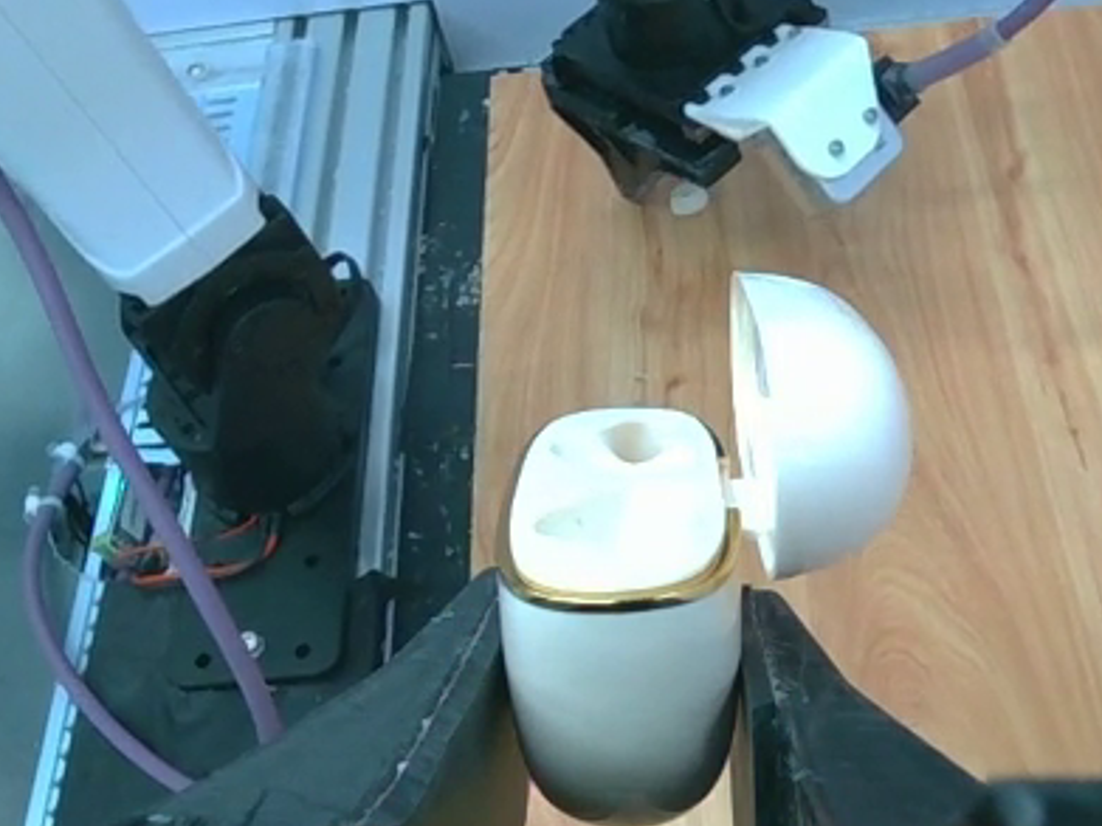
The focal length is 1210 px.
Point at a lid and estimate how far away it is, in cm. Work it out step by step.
Location: (821, 404)
Endpoints: (820, 286), (820, 568)
Span in pixels = 568 - 286 = 282 px
Actual span ≈ 2.5 cm
Depth = focal length × actual span / span in pixels = 1210 × 2.5 / 282 = 10.7 cm
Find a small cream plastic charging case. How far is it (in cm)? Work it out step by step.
Location: (629, 517)
Endpoints: (526, 753), (836, 296)
Span in pixels = √((836 - 526)² + (753 - 296)²) = 552 px
Actual span ≈ 5.0 cm
Depth = focal length × actual span / span in pixels = 1210 × 5.0 / 552 = 11.0 cm
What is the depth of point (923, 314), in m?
0.536
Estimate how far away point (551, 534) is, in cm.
10.5
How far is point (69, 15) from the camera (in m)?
0.322
